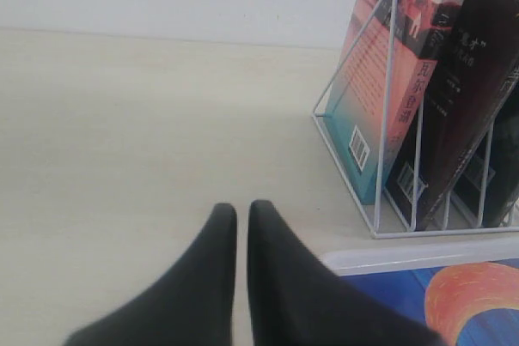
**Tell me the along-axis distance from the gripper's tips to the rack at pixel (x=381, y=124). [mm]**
254 millimetres

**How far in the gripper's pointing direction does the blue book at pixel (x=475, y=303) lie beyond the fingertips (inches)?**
5.9 inches

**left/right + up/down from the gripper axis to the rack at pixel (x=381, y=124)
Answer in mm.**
right by 121 millimetres, down by 48 millimetres

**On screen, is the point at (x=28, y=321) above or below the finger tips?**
below

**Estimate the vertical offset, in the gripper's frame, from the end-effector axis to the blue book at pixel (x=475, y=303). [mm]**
down by 151 millimetres

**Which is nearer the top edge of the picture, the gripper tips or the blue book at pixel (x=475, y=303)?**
the gripper tips

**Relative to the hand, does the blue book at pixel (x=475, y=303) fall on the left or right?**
right

